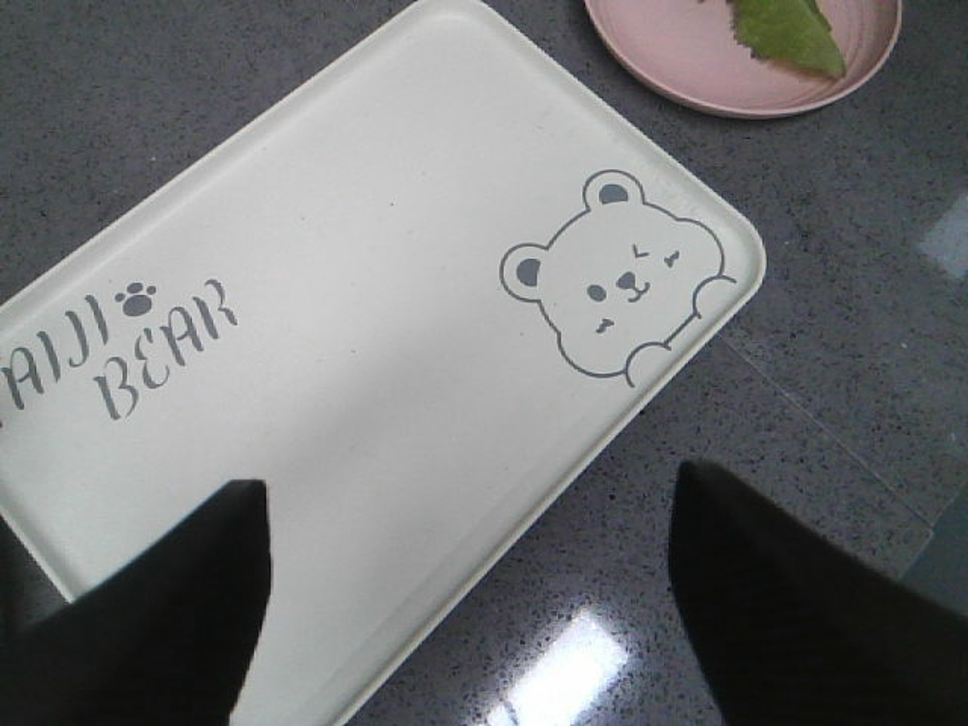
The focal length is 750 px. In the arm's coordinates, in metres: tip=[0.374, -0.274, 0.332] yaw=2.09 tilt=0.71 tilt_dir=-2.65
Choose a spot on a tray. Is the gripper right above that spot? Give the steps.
Tray: at (409, 298)
Spot straight below the gripper: (440, 565)
Offset right in the picture ≈ -0.020 m
Offset up in the picture ≈ 0.139 m
Picture right, in the arm's axes = (cos(yaw), sin(yaw)) = (cos(2.09), sin(2.09)) = (-0.496, 0.868)
Picture up, in the arm's axes = (-sin(yaw), cos(yaw)) = (-0.868, -0.496)
Move = offset right × picture right + offset up × picture up = -0.020 × (-0.496, 0.868) + 0.139 × (-0.868, -0.496) = (-0.111, -0.086) m
Goal = tip + move = (0.374, -0.274) + (-0.111, -0.086) = (0.263, -0.360) m
Distance to move = √((-0.111)² + (-0.086)²) = 0.140 m
Lined up (within 0.02 m)? 0.140 ≥ 0.02, so no
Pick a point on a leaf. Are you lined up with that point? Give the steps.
Leaf: at (788, 31)
Spot straight below the gripper: (440, 565)
Offset right in the picture ≈ 0.207 m
Offset up in the picture ≈ 0.314 m
Picture right, in the arm's axes = (cos(yaw), sin(yaw)) = (cos(2.09), sin(2.09)) = (-0.496, 0.868)
Picture up, in the arm's axes = (-sin(yaw), cos(yaw)) = (-0.868, -0.496)
Move = offset right × picture right + offset up × picture up = 0.207 × (-0.496, 0.868) + 0.314 × (-0.868, -0.496) = (-0.375, 0.024) m
Goal = tip + move = (0.374, -0.274) + (-0.375, 0.024) = (-0.001, -0.250) m
Distance to move = √((-0.375)² + 0.024²) = 0.376 m
Lined up (within 0.02 m)? 0.376 ≥ 0.02, so no
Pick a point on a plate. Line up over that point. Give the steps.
Plate: at (676, 46)
Spot straight below the gripper: (440, 565)
Offset right in the picture ≈ 0.141 m
Offset up in the picture ≈ 0.309 m
Picture right, in the arm's axes = (cos(yaw), sin(yaw)) = (cos(2.09), sin(2.09)) = (-0.496, 0.868)
Picture up, in the arm's axes = (-sin(yaw), cos(yaw)) = (-0.868, -0.496)
Move = offset right × picture right + offset up × picture up = 0.141 × (-0.496, 0.868) + 0.309 × (-0.868, -0.496) = (-0.338, -0.031) m
Goal = tip + move = (0.374, -0.274) + (-0.338, -0.031) = (0.036, -0.305) m
Distance to move = √((-0.338)² + (-0.031)²) = 0.339 m
Lined up already (within 0.02 m)? 0.339 ≥ 0.02, so no
